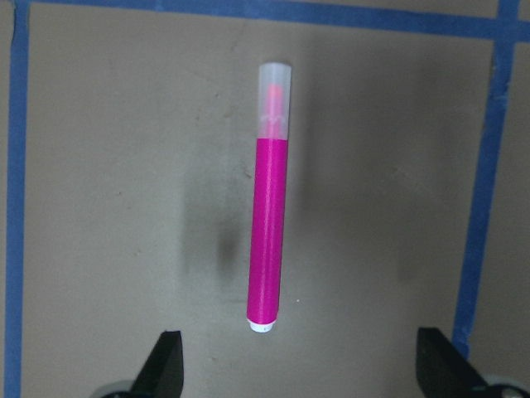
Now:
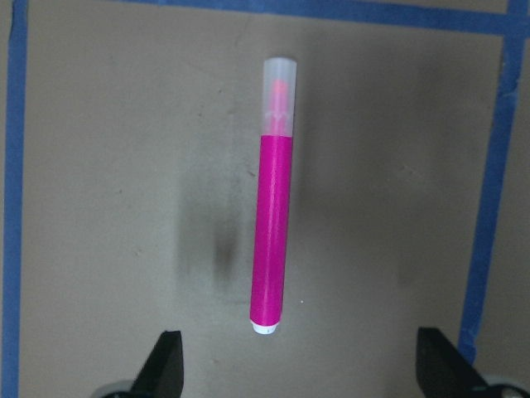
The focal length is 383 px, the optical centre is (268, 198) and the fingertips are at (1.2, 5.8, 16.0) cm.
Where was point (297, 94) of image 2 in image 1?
[292, 98]
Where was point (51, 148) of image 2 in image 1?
[52, 151]
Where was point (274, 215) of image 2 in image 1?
[270, 216]
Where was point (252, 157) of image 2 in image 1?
[248, 159]
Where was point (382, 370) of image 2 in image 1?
[378, 367]
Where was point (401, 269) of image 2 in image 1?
[396, 269]
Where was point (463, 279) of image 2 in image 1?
[456, 278]
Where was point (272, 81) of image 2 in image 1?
[267, 86]
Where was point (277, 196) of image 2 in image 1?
[273, 197]
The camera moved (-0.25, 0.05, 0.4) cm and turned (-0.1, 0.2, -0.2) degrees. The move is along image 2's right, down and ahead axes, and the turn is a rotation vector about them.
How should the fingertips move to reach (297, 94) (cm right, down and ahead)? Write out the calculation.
Match in image 1: (292, 98)
Lens distortion: small
With the camera's turn undone = (292, 98) rotated by (0.1, -0.2, 0.2) degrees = (291, 97)
Disparity in x = 291 − 297 = -6 px, too small to triangulate
Depth ≈ 17.8 cm
Right of the camera = (x − centre x) × depth ÷ focal length = (297 − 268) × 17.8 ÷ 383 = 1.3 cm
Down from the camera = (y − centre y) × depth ÷ focal length = (94 − 198) × 17.8 ÷ 383 = -4.8 cm
From the fingertips = (right, down, depth) − fingertips = (1.3, -4.8, 17.8) − (1.2, 5.8, 16.0) = (0.1, -10.6, 1.8) cm
Between the fingers? no
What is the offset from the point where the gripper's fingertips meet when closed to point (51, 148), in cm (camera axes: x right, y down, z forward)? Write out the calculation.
Match in image 1: (52, 151)
Lens distortion: small
With the camera's turn undone = (52, 151) rotated by (0.1, -0.2, 0.2) degrees = (50, 149)
Disparity in x = 50 − 51 = -1 px, too small to triangulate
Depth ≈ 18.7 cm
Right of the camera = (x − centre x) × depth ÷ focal length = (51 − 268) × 18.7 ÷ 383 = -10.6 cm
Down from the camera = (y − centre y) × depth ÷ focal length = (148 − 198) × 18.7 ÷ 383 = -2.4 cm
From the fingertips = (right, down, depth) − fingertips = (-10.6, -2.4, 18.7) − (1.2, 5.8, 16.0) = (-11.8, -8.2, 2.7) cm
Between the fingers? no
